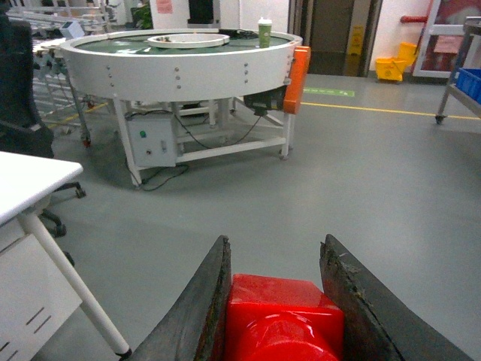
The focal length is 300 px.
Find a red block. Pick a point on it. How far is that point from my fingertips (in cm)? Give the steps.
Where the fingertips would meet: pixel (271, 256), depth ~ 10.1 cm
Red block: pixel (282, 307), depth ~ 7.4 cm
Ahead = object depth - fingertip depth = 7.4 - 10.1 = -2.7 cm
Right of the fingertips ~ 0.0 cm
Down from the fingertips ~ 0.7 cm
Straight-line distance = sqrt(ahead**2 + right**2 + down**2) = sqrt((-2.7)**2 + 0.0**2 + 0.7**2) = 2.8 cm
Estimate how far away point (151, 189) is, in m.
2.037
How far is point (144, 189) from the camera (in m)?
2.029
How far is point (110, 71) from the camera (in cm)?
161.1
